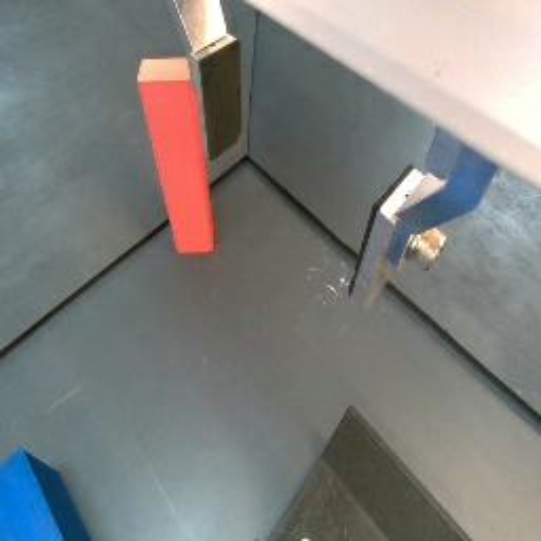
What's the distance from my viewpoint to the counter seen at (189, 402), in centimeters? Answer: 28.8 centimeters.
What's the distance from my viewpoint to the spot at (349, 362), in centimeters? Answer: 30.7 centimeters.
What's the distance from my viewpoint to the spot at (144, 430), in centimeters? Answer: 27.7 centimeters.
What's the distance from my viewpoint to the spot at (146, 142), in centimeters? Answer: 36.2 centimeters.
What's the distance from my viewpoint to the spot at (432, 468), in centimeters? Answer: 26.5 centimeters.
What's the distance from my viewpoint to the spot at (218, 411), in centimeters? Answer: 28.5 centimeters.
